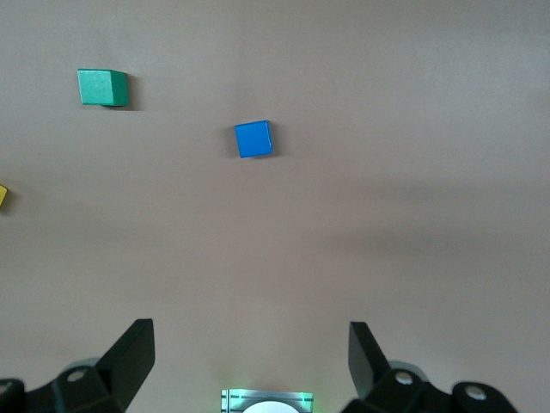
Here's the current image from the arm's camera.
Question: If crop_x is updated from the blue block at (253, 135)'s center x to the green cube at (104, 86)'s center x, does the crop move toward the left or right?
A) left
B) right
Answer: A

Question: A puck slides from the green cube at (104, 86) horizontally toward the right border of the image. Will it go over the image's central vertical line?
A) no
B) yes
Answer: B

